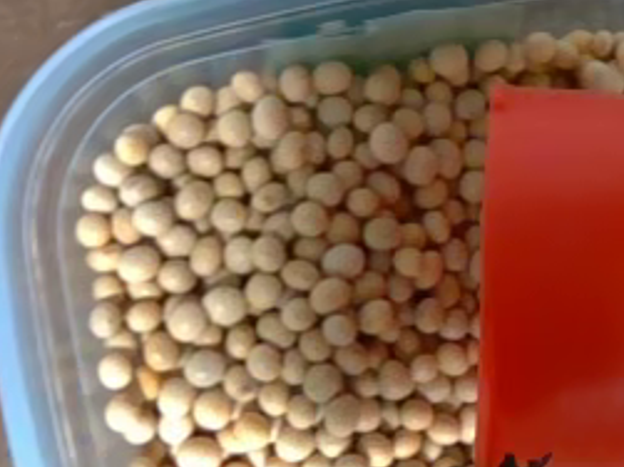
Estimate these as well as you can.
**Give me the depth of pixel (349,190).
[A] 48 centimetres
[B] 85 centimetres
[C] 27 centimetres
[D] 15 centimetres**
[D] 15 centimetres

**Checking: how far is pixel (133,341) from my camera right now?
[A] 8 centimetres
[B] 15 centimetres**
[B] 15 centimetres

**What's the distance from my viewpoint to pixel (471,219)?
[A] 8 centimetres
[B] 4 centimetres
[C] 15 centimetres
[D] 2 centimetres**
[C] 15 centimetres

